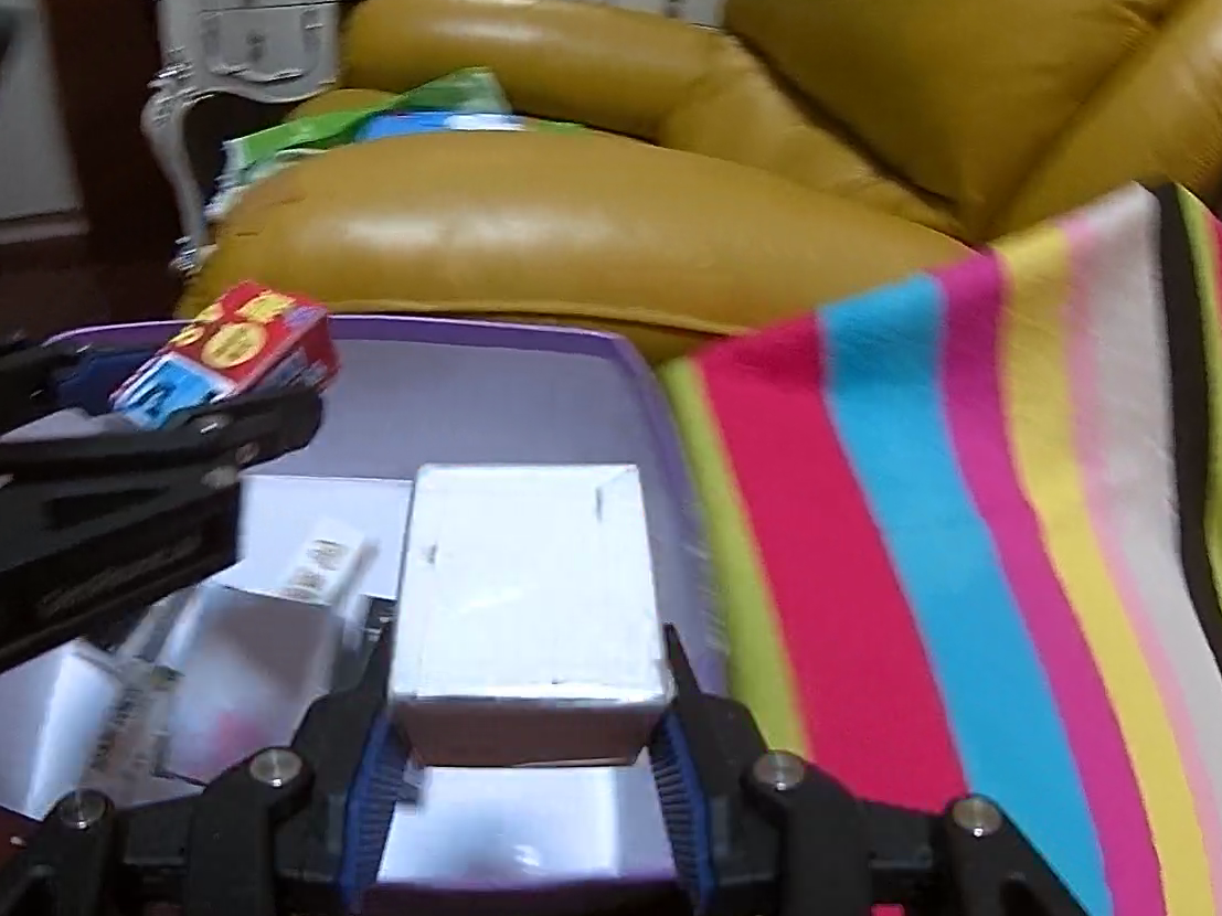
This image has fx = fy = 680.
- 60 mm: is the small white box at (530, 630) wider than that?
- no
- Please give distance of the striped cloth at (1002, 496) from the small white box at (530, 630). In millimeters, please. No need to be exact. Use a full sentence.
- Taking depth into account, the striped cloth at (1002, 496) and the small white box at (530, 630) are 295 mm apart.
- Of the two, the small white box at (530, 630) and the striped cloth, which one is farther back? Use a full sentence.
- Between the small white box at (530, 630) and the striped cloth, the greater distance from the camera belongs to the striped cloth.
